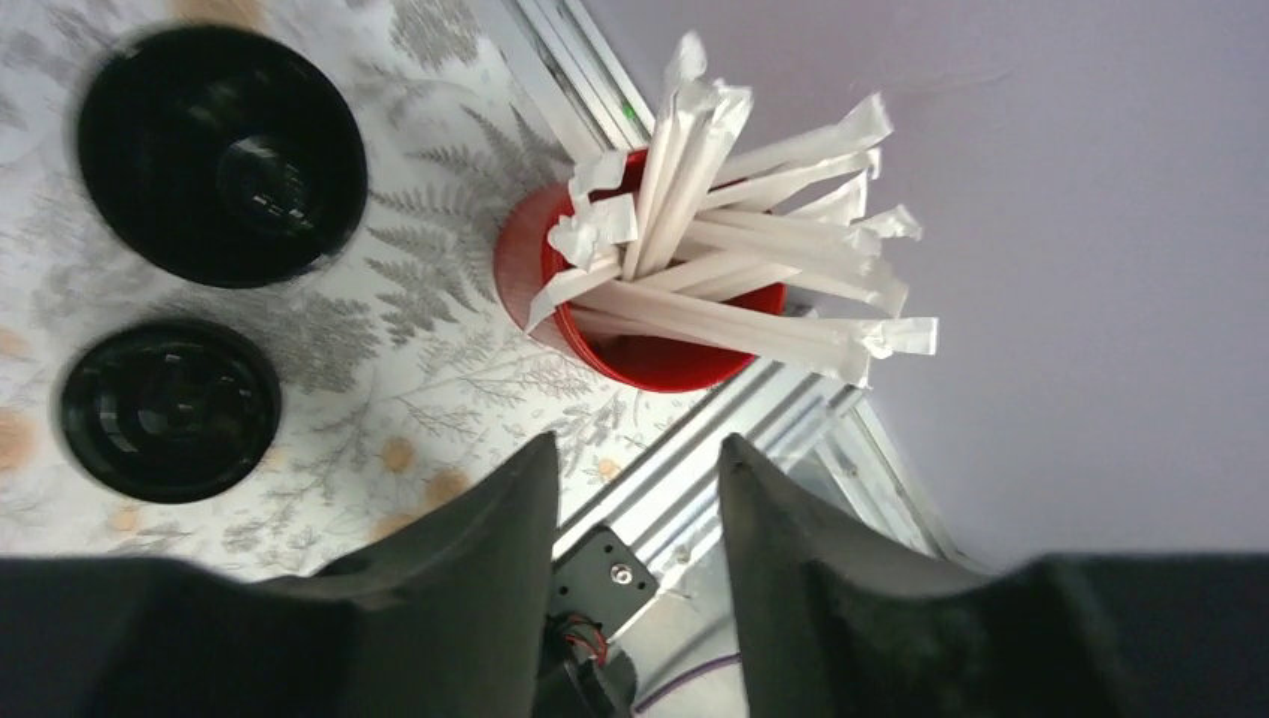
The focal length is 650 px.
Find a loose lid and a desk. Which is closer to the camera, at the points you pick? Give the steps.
Loose lid: pixel (169, 409), depth ~ 32.0 cm
Desk: pixel (410, 392), depth ~ 38.8 cm
Comparison: 32.0 < 38.8
Closer: loose lid
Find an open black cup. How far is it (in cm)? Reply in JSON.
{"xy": [222, 159], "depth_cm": 29.6}
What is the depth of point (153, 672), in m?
0.033
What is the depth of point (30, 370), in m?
0.317
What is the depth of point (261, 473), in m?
0.363
